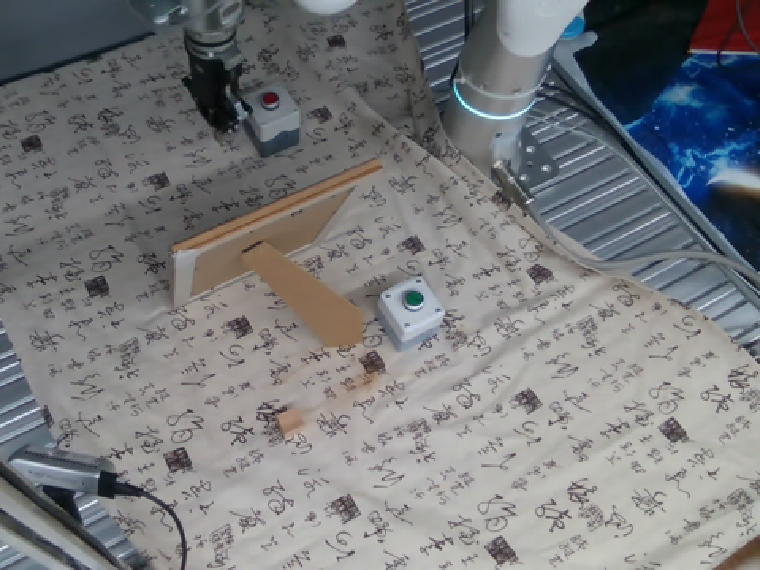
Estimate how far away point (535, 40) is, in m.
0.952
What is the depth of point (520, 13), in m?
0.904
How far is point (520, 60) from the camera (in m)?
0.984
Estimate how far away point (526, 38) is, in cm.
94.7
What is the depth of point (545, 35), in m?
0.947
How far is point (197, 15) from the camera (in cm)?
90.1
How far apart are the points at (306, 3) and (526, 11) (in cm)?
29.0
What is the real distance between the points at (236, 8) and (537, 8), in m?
0.373
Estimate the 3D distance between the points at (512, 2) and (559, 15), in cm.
7.1
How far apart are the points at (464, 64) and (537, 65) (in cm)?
10.3
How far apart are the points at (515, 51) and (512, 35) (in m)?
0.030
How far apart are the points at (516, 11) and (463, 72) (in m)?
0.165
